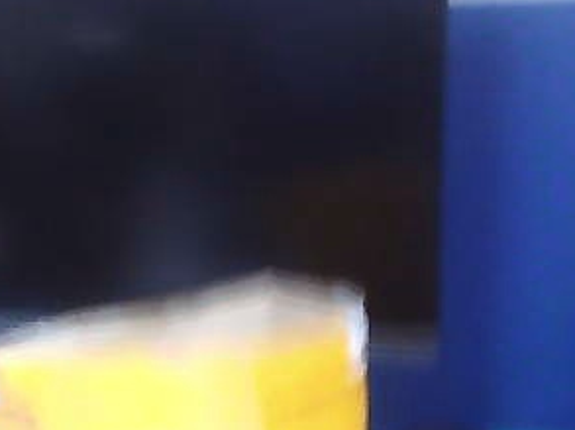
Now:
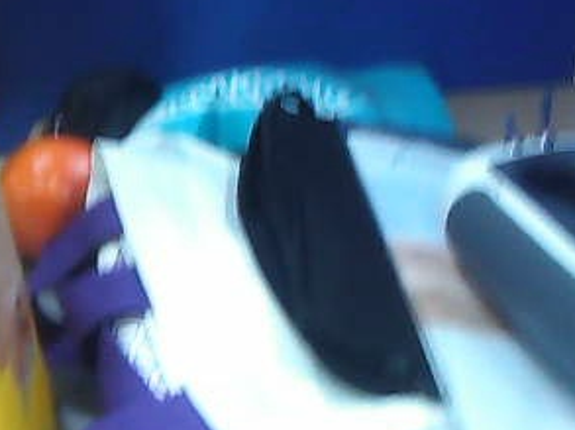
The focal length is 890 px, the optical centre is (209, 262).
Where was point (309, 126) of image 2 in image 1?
out of view
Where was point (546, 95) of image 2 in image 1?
out of view
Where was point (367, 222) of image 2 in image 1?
out of view
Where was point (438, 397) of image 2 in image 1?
out of view
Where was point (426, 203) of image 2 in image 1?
out of view
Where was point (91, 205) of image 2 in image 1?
out of view
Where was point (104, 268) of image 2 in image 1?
out of view
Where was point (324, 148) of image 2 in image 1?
out of view
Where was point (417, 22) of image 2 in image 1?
out of view
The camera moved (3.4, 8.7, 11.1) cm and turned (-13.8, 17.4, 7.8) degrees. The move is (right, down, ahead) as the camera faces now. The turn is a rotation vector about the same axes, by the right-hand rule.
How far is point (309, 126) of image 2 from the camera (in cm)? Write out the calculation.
Same point in image 1: out of view, so can't triangulate
Estimated depth ≈ 49.1 cm
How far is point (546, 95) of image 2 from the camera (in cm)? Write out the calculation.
Same point in image 1: out of view, so can't triangulate
Estimated depth ≈ 71.8 cm
